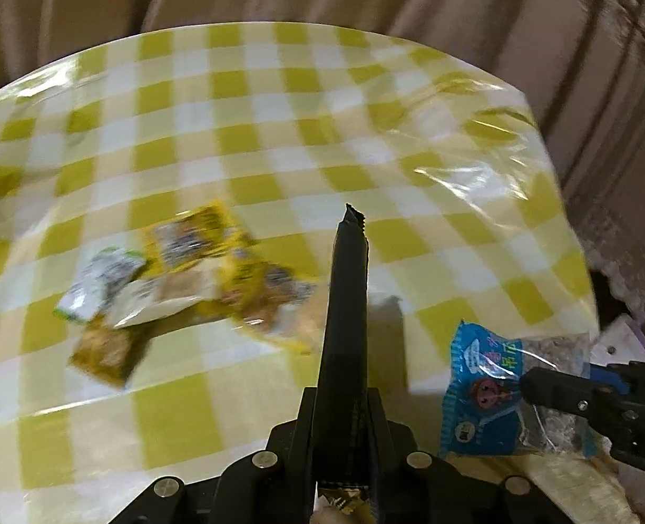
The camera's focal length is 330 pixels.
the table at pixel column 292, row 107 depth from viewpoint - 44 centimeters.
the black snack packet at pixel column 344, row 329 ↔ the table at pixel column 292, row 107 distance - 42 centimeters.
Euclidean the spot at pixel column 237, row 390–the spot at pixel column 187, row 299 - 8 centimeters.
the spot at pixel column 383, row 197 camera depth - 36 centimeters.
shallower of the black snack packet at pixel column 344, row 329 and the spot at pixel column 378, row 290 - The black snack packet at pixel column 344, row 329.
viewer distance to the spot at pixel column 381, row 252 - 30 centimeters.
real distance the spot at pixel column 433, row 305 to the spot at pixel column 378, row 290 - 5 centimeters.
the spot at pixel column 301, row 480 distance to camera - 6 centimeters.
